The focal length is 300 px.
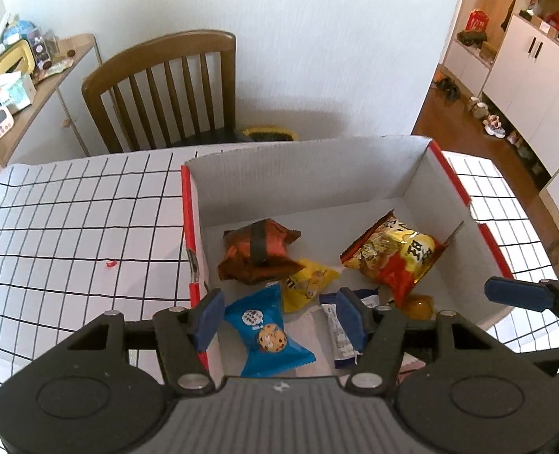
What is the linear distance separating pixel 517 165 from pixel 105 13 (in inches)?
101.42

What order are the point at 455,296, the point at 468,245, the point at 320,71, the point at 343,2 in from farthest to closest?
the point at 320,71, the point at 343,2, the point at 455,296, the point at 468,245

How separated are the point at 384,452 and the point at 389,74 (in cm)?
121.4

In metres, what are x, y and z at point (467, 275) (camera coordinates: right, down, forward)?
(0.205, 0.053, 0.272)

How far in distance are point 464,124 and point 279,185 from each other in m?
2.208

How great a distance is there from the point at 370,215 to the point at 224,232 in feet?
0.604

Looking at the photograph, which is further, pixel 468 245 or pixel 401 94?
pixel 401 94

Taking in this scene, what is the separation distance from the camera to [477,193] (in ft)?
1.337

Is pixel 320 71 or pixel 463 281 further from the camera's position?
pixel 320 71

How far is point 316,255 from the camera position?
33.4 cm

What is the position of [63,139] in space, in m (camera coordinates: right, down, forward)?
(-0.579, -0.234, 0.610)

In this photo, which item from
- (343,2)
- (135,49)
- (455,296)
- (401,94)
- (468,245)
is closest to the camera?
(468,245)

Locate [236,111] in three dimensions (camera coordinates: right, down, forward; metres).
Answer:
(-0.167, -0.447, 1.076)

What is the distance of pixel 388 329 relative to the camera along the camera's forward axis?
0.083 meters

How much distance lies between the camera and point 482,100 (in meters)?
1.889

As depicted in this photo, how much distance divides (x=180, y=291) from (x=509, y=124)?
255.1cm

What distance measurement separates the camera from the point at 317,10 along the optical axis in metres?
0.761

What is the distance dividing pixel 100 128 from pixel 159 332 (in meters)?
0.785

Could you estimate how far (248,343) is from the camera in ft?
0.817

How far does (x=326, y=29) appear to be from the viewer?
0.823 meters

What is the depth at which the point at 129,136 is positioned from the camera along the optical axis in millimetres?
769

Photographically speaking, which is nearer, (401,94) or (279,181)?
(279,181)

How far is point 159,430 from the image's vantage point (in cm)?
4.3
